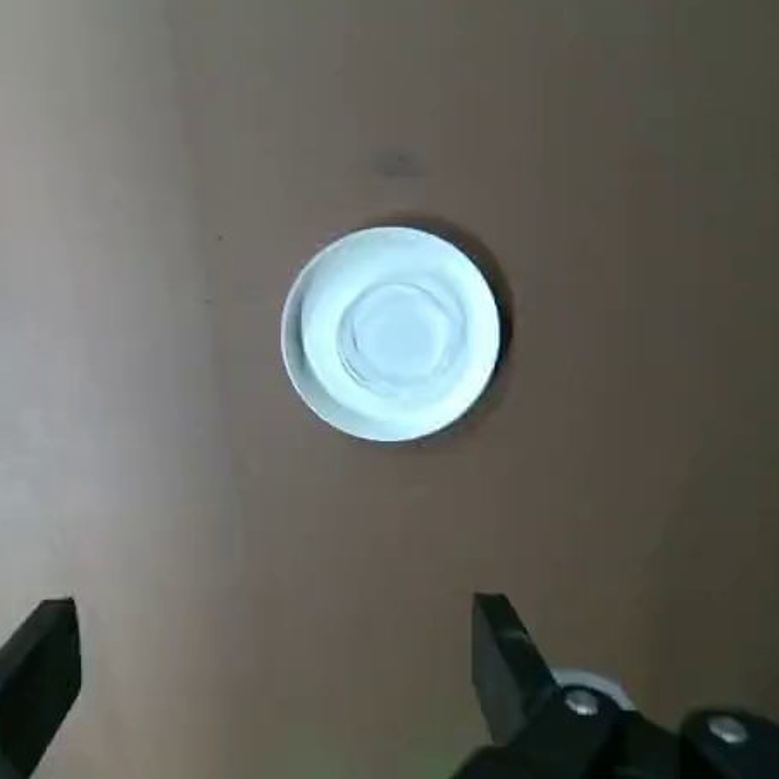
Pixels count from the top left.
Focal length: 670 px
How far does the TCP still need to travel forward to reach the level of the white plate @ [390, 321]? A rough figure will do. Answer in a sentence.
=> The forward distance from the fingertips along the gripper's axis to the white plate @ [390, 321] is 0.43 m.
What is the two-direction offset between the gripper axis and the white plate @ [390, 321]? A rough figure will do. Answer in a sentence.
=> The sideways and vertical offset from the gripper's axis to the white plate @ [390, 321] is 0.07 m right and 0.05 m up.
